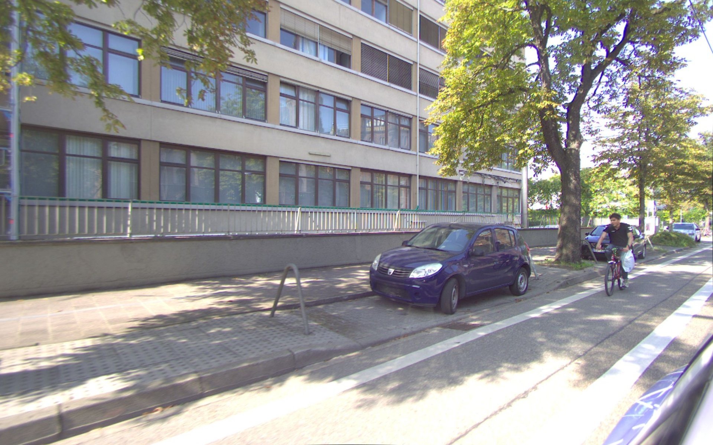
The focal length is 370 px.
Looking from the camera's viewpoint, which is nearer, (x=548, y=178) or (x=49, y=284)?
(x=49, y=284)

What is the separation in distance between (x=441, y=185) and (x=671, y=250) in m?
17.0

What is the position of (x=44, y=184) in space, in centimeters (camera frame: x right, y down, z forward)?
(-1143, -120, 1370)

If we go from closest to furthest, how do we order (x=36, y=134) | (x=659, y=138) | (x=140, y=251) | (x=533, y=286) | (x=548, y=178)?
1. (x=140, y=251)
2. (x=533, y=286)
3. (x=36, y=134)
4. (x=659, y=138)
5. (x=548, y=178)

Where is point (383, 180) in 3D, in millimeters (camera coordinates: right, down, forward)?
(2166, -2534, 25421)

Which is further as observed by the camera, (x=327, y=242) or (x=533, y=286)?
(x=327, y=242)

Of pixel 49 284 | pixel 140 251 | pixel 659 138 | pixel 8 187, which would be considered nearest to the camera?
pixel 49 284

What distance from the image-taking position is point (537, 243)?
1949 cm

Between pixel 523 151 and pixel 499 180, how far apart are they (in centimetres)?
2042

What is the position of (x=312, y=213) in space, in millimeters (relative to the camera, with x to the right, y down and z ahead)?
(-2213, -251, 21001)

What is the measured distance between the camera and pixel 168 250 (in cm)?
773

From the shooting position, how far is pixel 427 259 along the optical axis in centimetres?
631

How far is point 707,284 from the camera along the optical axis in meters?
8.52

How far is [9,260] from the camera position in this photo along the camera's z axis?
6.15 meters

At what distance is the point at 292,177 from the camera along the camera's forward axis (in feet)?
68.1

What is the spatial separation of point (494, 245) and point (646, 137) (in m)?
15.4

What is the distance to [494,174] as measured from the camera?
112ft

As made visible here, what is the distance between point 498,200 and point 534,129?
2215 cm

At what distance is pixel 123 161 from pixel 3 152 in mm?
6167

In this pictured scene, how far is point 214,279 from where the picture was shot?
26.8 feet

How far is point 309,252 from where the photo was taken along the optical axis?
396 inches

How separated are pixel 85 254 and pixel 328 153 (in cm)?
1582

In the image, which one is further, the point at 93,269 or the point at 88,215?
the point at 88,215
